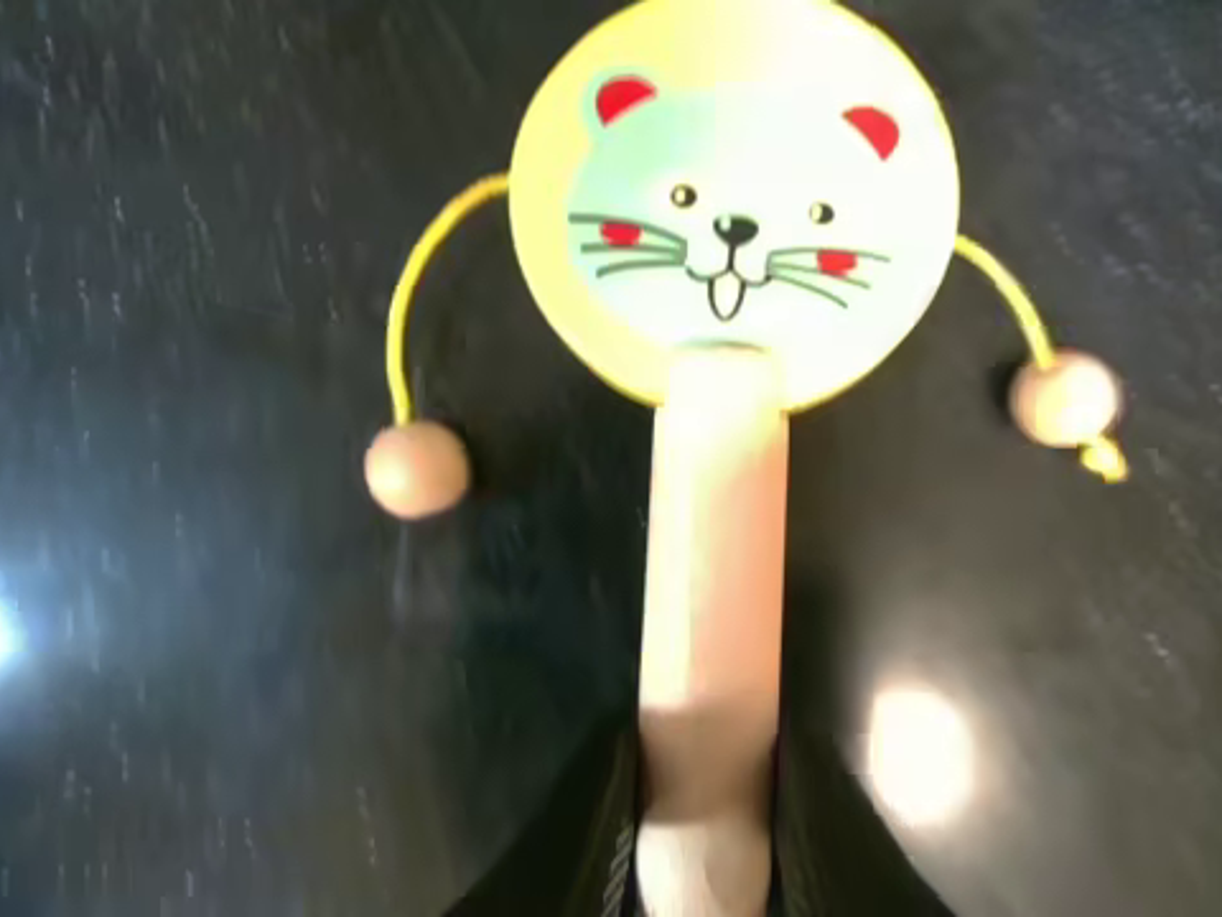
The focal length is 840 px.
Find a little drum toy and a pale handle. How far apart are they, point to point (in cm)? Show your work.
Little drum toy: pixel (729, 187), depth ≈ 8.7 cm
Pale handle: pixel (714, 607), depth ≈ 8.5 cm
Offset across the image ≈ 4.3 cm
Depth offset = 8.7 - 8.5 = 0.2 cm
Total distance = √(offset across the image² + depth offset²) = √(4.3² + 0.2²) = 4.3 cm
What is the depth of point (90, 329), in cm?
10.5
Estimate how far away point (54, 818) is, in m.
0.107
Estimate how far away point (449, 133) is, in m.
0.106
